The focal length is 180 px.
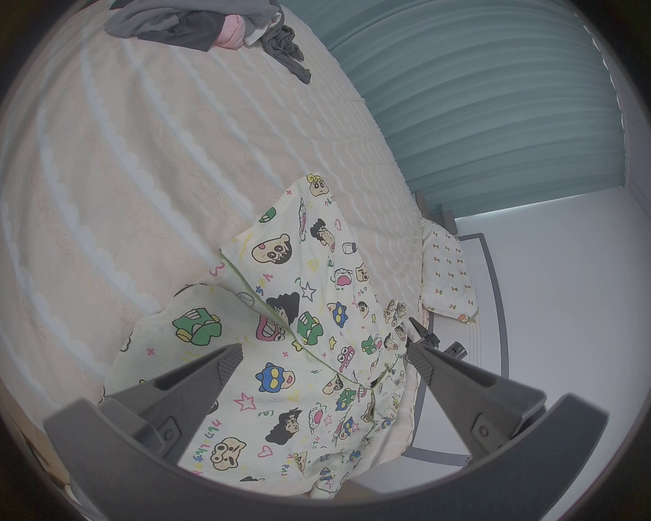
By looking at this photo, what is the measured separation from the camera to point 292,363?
0.689 ft

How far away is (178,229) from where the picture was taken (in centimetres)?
13.7

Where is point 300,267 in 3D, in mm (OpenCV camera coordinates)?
(-33, 9, 244)

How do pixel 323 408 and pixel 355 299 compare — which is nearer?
pixel 323 408

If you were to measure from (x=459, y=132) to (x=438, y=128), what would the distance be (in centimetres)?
15.3

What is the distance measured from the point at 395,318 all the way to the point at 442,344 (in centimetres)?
69.0

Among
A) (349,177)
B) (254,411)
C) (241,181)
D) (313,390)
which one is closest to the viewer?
(254,411)

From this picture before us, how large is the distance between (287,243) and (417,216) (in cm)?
107.6

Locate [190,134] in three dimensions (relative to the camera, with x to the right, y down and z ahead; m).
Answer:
(-0.160, -0.150, 0.149)

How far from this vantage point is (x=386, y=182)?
2.201ft

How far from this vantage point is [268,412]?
0.531 feet

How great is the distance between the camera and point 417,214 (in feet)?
3.51

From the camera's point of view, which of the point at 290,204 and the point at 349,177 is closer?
the point at 290,204

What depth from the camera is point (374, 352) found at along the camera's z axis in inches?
14.60

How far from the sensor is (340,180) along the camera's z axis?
1.242 feet

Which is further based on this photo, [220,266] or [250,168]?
[250,168]

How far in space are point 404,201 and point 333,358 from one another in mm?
863

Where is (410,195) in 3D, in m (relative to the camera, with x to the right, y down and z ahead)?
(0.564, -0.422, 1.038)

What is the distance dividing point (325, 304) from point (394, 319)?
279mm

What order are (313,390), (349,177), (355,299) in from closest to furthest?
(313,390), (355,299), (349,177)

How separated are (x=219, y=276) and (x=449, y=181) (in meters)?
1.71

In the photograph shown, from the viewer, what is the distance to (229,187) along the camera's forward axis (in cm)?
18.6

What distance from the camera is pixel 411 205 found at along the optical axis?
0.99 metres
